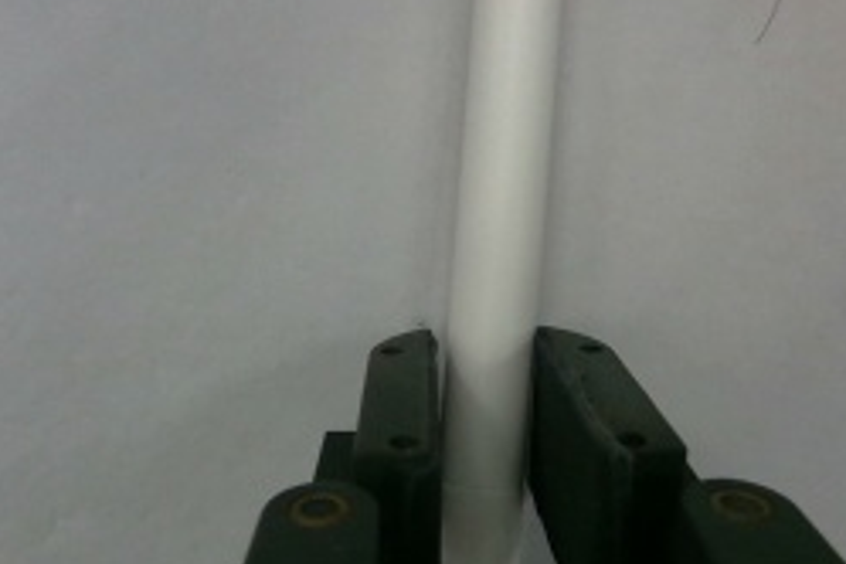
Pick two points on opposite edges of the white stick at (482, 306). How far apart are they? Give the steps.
Physical span ≈ 1.1 cm
Edges: (449, 304), (533, 311)
Span in the image = √((533 - 449)² + (311 - 304)²) = 84 px
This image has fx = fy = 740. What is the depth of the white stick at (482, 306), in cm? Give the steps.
Depth = focal length · physical span / span in the image = 740 · 1.1 / 84 = 9.7 cm
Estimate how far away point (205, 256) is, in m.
0.111
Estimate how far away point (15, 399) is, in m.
0.109
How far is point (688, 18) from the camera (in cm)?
11.4
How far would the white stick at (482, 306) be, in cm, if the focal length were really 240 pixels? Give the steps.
Depth = focal length · physical span / span in the image = 240 · 1.1 / 84 = 3.1 cm
